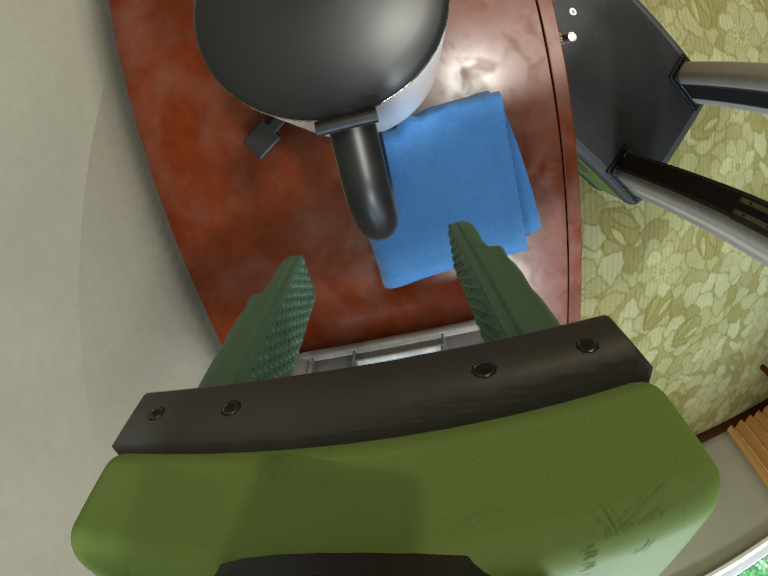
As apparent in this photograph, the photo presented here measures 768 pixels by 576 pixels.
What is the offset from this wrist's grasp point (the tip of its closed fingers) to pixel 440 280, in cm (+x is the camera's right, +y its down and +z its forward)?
(6.4, 0.5, 23.4)

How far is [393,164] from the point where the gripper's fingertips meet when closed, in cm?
18.8

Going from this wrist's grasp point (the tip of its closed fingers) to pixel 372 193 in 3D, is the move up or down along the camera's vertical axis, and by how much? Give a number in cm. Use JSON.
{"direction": "up", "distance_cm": 3.3}

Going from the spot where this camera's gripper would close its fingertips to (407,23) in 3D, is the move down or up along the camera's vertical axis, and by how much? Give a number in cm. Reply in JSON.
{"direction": "up", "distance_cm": 9.8}

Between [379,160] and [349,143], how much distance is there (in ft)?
0.056

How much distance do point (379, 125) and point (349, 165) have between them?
0.094 metres

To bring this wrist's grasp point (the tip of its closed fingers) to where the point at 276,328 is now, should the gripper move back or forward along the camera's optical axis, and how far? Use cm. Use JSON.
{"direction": "back", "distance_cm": 5.3}

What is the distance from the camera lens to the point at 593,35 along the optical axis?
71.1 cm

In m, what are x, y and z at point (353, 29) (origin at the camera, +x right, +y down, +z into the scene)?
(-0.013, -0.107, 0.136)

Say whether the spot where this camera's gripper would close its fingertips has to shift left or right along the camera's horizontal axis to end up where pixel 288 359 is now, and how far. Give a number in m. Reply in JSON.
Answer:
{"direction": "left", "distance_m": 0.033}

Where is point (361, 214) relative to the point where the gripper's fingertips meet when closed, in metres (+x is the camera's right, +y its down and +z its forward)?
(-0.009, -0.024, 0.007)

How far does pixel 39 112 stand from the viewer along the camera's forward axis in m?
0.215

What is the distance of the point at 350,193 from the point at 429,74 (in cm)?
8.7

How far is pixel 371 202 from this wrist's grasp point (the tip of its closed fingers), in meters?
0.029

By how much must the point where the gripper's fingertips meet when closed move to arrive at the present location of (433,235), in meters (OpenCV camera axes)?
(0.051, -0.039, 0.191)

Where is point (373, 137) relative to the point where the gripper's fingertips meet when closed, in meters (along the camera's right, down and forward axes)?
(-0.003, -0.060, -0.008)

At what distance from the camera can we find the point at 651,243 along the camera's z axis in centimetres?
124.0

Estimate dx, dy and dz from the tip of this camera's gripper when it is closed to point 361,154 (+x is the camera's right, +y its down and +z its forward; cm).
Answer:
(-0.8, -5.1, -0.9)

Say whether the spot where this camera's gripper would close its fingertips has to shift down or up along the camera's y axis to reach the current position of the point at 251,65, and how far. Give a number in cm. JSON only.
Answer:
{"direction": "up", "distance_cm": 8.4}

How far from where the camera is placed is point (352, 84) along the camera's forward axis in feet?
0.489
